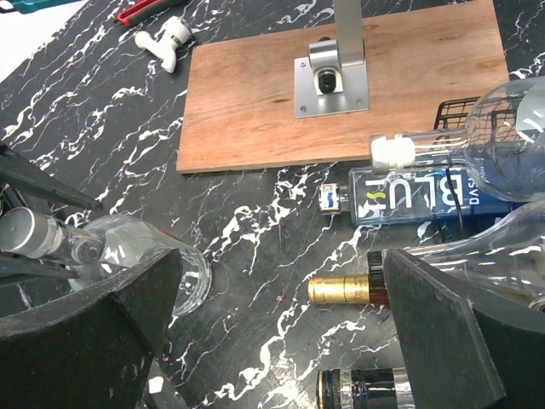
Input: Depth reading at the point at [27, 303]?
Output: approximately 21.0 in
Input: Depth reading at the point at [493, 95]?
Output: approximately 10.4 in
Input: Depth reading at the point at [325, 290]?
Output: approximately 14.9 in
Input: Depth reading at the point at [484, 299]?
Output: approximately 3.4 in
